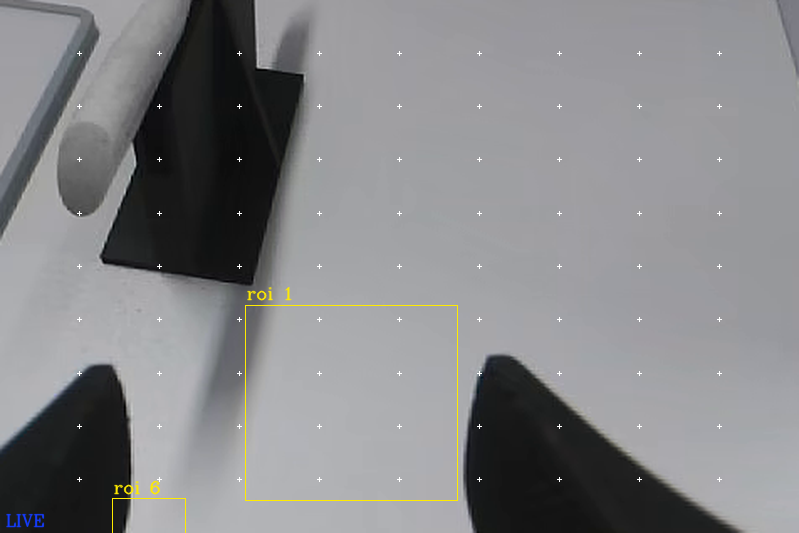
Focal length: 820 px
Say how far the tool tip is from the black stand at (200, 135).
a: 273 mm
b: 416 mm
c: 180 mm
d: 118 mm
a

